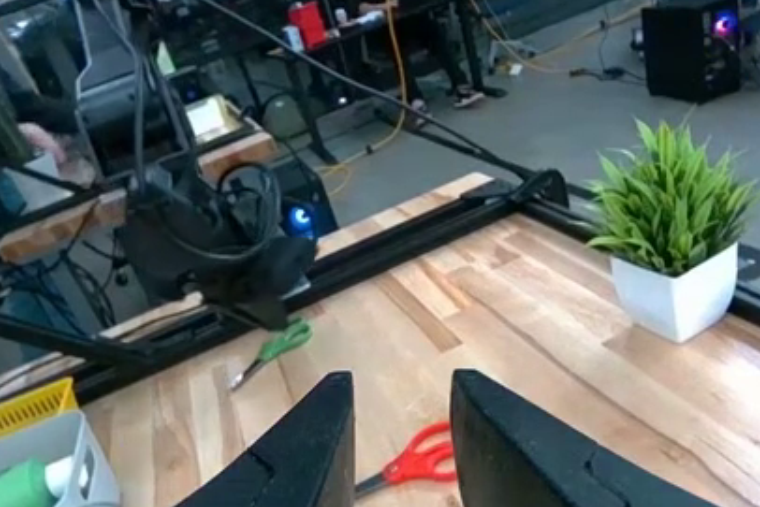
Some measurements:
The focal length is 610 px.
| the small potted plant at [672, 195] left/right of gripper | right |
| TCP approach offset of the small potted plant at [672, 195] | 338 millimeters |
